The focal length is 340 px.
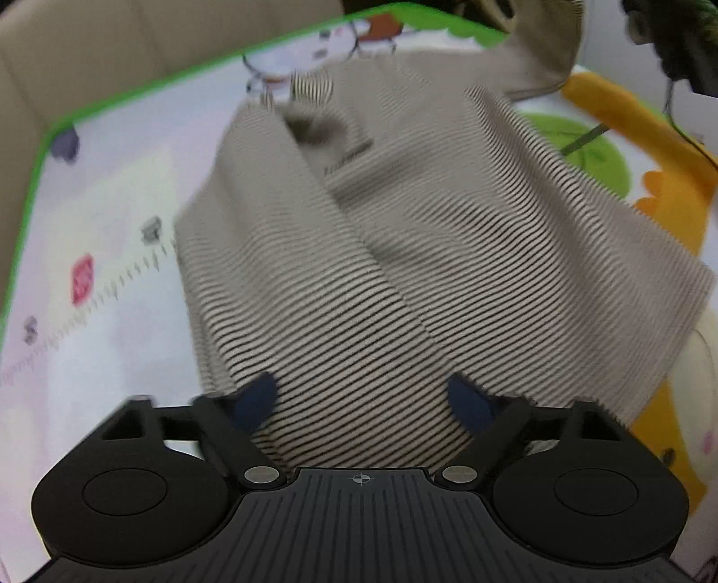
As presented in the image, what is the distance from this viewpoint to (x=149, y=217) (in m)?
0.255

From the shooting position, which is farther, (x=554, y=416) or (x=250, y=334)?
(x=250, y=334)

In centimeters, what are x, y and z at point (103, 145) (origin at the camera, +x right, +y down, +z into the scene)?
(-31.1, -18.1, 28.8)

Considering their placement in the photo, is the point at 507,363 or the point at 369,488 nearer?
the point at 369,488

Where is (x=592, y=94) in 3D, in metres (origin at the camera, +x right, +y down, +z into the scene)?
(0.256, -0.222, 0.255)

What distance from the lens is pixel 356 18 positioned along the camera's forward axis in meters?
0.371

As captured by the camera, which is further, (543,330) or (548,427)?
(543,330)

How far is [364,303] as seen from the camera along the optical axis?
141mm

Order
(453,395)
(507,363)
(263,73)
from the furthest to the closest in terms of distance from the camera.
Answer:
(263,73) → (507,363) → (453,395)

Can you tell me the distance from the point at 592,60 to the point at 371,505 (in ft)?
4.424

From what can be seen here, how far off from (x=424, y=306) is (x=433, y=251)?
3.4 centimetres

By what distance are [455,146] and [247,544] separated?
23.3cm

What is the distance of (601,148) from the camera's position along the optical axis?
219 mm

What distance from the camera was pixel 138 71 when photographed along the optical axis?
0.289 metres

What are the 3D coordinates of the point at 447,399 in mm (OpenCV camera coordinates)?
(35, 42, 128)

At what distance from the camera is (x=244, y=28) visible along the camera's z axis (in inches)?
13.80

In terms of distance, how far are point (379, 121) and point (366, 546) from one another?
246 millimetres

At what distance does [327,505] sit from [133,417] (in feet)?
0.223

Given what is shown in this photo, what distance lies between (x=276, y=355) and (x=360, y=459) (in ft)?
0.183

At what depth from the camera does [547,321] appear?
0.156m

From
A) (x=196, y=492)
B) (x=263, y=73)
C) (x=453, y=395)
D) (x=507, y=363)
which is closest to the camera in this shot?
(x=196, y=492)

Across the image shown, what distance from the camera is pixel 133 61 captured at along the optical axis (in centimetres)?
27.4

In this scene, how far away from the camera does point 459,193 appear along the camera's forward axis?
19.6cm
